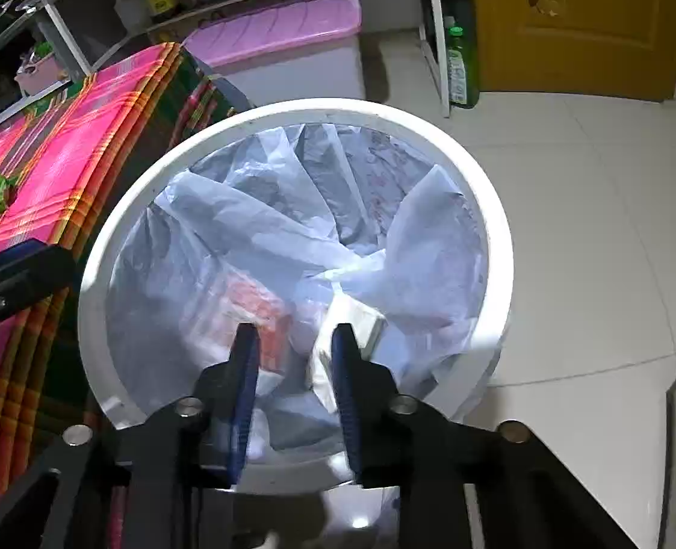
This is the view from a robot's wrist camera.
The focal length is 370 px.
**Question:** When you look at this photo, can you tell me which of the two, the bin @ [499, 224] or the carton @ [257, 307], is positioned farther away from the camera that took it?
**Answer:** The carton

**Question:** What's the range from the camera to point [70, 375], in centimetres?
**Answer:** 17.2cm

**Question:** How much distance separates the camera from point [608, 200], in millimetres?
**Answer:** 706mm

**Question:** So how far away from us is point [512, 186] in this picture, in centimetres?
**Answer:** 78.3cm

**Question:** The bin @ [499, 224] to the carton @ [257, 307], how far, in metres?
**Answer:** 0.200m

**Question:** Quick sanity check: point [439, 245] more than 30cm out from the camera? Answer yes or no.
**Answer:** No

